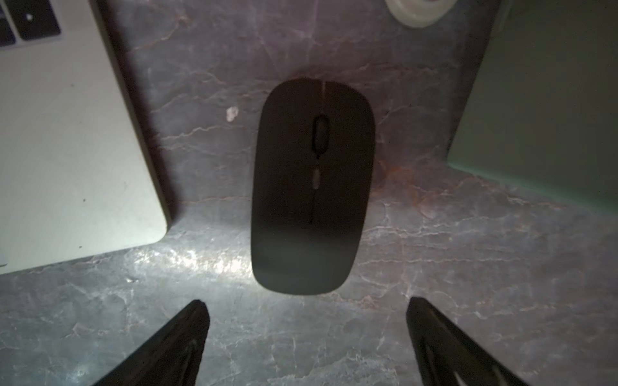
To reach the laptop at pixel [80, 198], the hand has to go left.
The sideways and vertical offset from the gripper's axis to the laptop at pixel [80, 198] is 11.3 centimetres left and 3.5 centimetres up.
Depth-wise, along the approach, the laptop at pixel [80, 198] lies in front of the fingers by 3.1 centimetres.
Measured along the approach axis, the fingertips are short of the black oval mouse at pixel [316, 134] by 3.6 centimetres.
